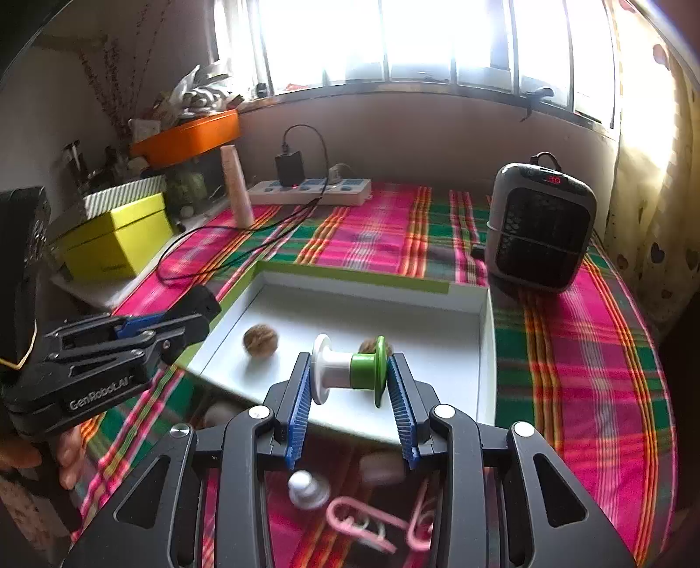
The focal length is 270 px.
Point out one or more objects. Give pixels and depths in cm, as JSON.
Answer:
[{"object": "white cap", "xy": [309, 487], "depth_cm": 13.0}, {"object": "grey heater", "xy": [540, 227], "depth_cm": 20.7}, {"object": "walnut", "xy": [260, 341], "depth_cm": 21.3}]

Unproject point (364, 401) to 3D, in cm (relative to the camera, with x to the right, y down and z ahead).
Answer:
(1.2, 8.1, 19.0)

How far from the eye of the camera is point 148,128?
0.386m

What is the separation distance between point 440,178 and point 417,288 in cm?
38.7

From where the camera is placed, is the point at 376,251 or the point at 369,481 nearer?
the point at 369,481

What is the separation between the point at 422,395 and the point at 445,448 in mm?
24

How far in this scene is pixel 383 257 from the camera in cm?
32.2

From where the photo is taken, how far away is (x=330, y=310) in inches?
10.33

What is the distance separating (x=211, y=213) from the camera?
522 mm

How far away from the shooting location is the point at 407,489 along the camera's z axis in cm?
13.8

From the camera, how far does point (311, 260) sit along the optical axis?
0.332 meters

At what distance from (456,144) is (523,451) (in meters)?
0.564

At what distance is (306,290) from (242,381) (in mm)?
119

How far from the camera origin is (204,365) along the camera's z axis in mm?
221

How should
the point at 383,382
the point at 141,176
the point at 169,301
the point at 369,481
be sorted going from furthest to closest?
1. the point at 141,176
2. the point at 169,301
3. the point at 369,481
4. the point at 383,382

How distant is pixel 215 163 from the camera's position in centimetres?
52.3

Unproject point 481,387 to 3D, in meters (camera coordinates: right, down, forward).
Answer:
(0.101, 0.071, 0.177)

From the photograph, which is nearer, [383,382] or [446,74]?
[383,382]
